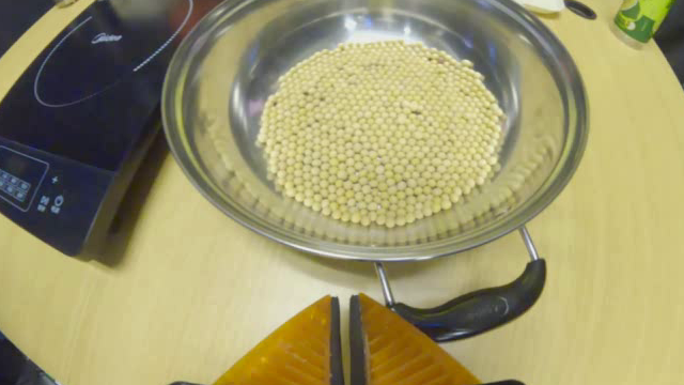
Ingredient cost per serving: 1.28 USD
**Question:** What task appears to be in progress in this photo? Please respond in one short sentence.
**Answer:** A gripper appears to be approaching a pan, possibly to move it or handle its contents.

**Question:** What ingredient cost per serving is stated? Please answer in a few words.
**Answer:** 1.28 USD per serving

**Question:** Pixel (x=599, y=293): less than 50 cm from camera? Answer yes or no.
**Answer:** Yes.

**Question:** Find the depth of the pot at (x=374, y=106).
**Answer:** Approximately 24.7 cm.

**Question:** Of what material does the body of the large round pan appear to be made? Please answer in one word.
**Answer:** Metal

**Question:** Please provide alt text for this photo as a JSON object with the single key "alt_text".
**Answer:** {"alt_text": "A gripper with orange fingers in front of a shiny pan of small, round, pale beans, with a black cooktop nearby."}

**Question:** Give the depth of the cooktop at (x=80, y=96) relative to the camera.
**Answer:** Approximately 22.8 cm.

